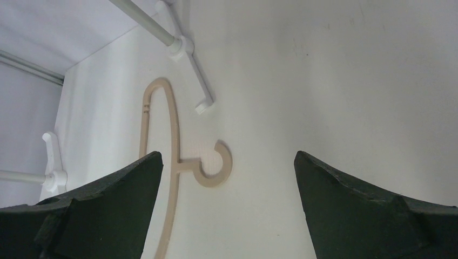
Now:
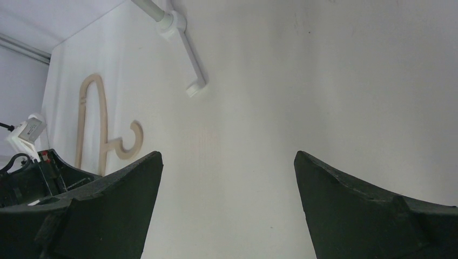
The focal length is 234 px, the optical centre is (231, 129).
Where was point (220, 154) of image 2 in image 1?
[228, 167]
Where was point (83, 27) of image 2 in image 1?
[96, 51]
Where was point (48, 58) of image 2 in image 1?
[61, 79]
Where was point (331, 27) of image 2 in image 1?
[327, 50]
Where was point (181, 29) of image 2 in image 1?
[189, 52]
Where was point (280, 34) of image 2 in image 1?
[281, 56]
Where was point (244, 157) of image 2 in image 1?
[251, 169]
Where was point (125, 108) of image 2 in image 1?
[136, 125]
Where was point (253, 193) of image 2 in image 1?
[260, 203]
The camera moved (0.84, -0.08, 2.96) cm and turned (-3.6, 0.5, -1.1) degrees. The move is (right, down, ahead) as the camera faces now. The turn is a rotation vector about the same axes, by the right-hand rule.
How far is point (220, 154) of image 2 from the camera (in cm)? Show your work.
Same point in image 1: (228, 167)
Lens distortion: small
With the camera's turn undone = (228, 167) rotated by (3.6, -0.5, 1.1) degrees = (225, 152)
Parallax in x = 225 - 220 = 5 px, too small to triangulate
Depth by eye ≈ 36.6 cm
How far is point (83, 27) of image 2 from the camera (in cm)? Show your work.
Same point in image 1: (96, 51)
Lens distortion: small
With the camera's turn undone = (96, 51) rotated by (3.6, -0.5, 1.1) degrees = (92, 31)
Parallax in x = 92 - 83 = 9 px, too small to triangulate
Depth by eye ≈ 70.6 cm
